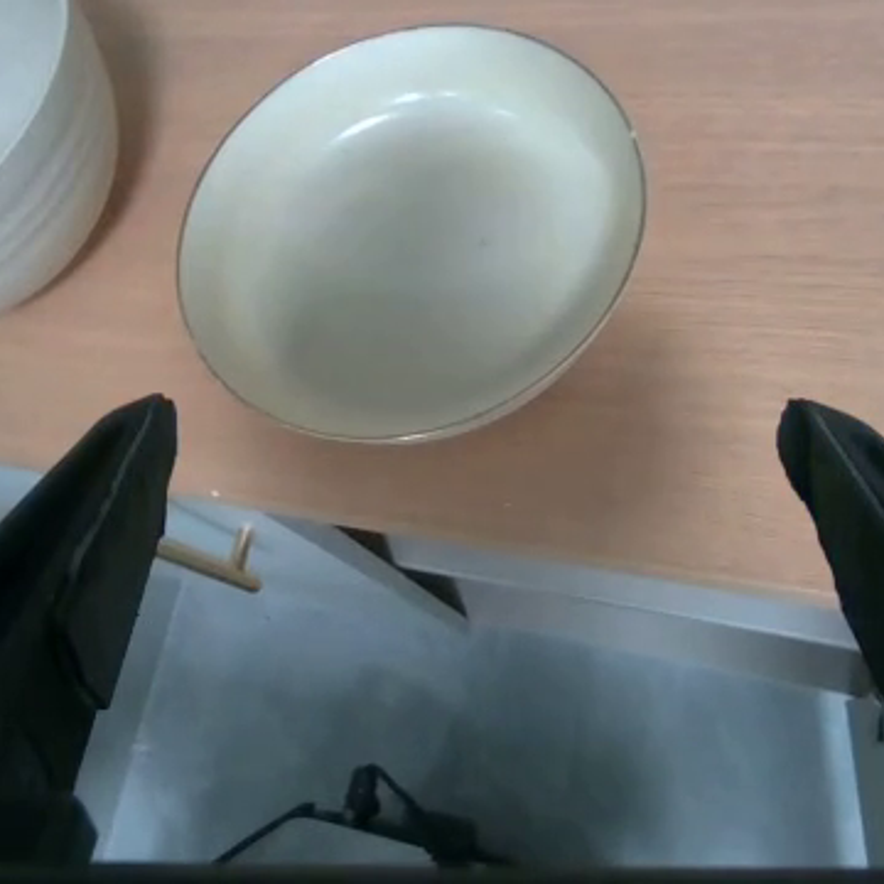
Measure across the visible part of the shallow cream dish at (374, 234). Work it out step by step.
Actual size ≈ 15.5 cm
Endpoints: (180, 234), (642, 234)
Size in pixels = 642 - 180 = 462 px
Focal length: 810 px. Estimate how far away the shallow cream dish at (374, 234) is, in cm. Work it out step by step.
Distance from the camera = focal length · actual size / size in pixels = 810 · 15.5 / 462 = 27.2 cm
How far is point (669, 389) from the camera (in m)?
0.242
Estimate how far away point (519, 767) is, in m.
0.918
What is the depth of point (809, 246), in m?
0.250
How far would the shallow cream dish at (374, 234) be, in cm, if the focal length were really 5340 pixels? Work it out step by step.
Distance from the camera = focal length · actual size / size in pixels = 5340 · 15.5 / 462 = 179.2 cm
